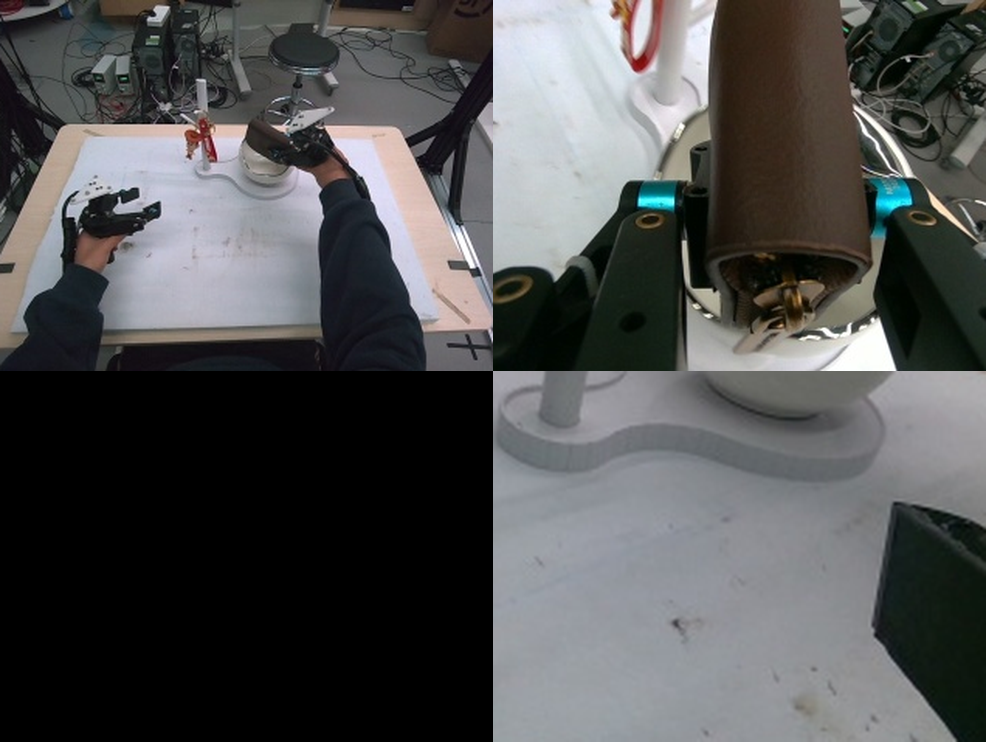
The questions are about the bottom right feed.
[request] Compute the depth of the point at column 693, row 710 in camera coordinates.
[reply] ~193 millimetres
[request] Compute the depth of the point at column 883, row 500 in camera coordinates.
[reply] ~345 millimetres
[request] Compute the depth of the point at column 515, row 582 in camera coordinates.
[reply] ~206 millimetres
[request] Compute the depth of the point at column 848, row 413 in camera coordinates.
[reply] ~391 millimetres
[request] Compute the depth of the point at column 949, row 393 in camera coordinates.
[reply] ~530 millimetres
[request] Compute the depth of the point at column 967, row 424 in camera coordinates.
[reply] ~483 millimetres
